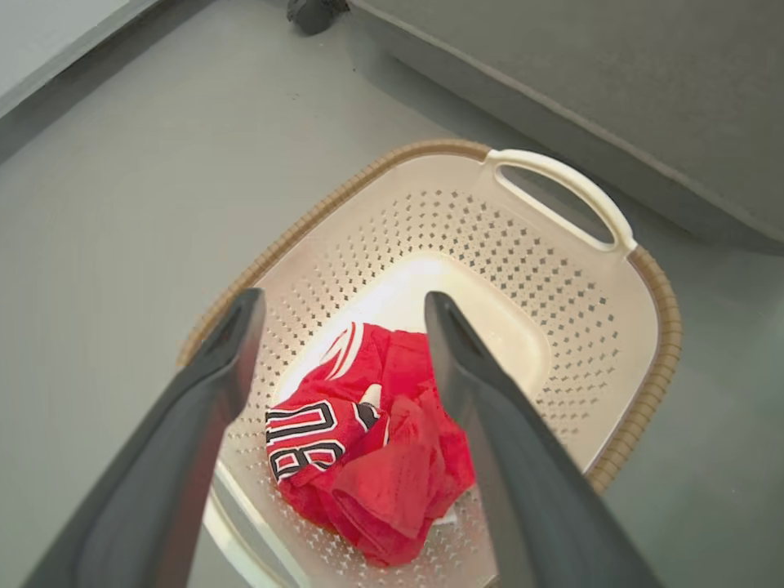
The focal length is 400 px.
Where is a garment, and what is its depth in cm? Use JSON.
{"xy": [399, 491], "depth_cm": 23.8}
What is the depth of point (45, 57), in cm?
51.9
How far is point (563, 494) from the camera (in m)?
0.061
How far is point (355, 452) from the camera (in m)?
0.286
